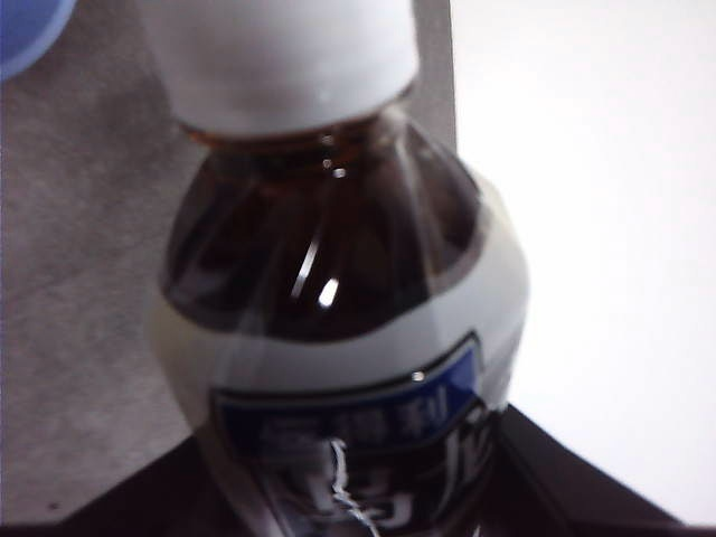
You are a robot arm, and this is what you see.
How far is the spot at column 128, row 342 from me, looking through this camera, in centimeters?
~29 cm

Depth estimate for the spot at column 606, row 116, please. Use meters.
~0.53 m

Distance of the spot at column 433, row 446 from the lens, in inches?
~3 in

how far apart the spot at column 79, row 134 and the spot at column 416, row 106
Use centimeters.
~38 cm

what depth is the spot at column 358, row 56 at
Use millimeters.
~378 mm

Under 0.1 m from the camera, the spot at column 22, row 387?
no

